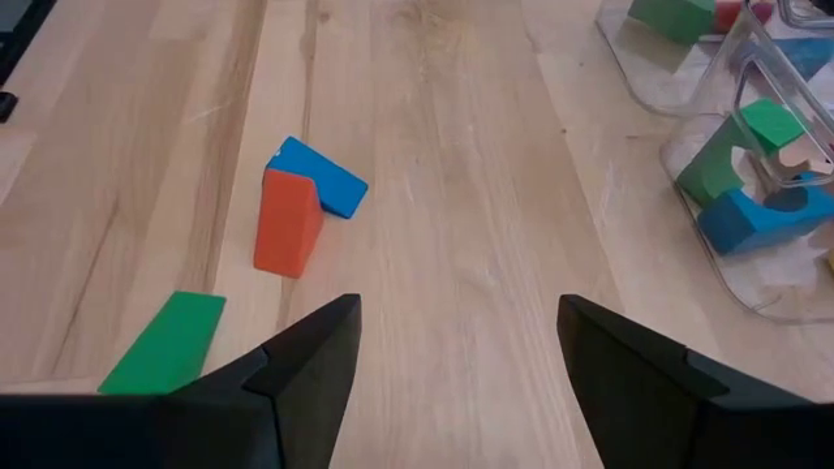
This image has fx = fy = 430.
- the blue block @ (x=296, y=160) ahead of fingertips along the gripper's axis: 16.1 centimeters
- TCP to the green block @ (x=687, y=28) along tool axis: 30.8 centimeters
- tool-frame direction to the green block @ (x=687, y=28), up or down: up
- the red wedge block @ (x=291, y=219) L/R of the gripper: left
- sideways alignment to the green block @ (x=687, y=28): right: 22.0 centimeters
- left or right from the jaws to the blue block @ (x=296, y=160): left
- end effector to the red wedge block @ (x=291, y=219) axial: 12.8 centimeters
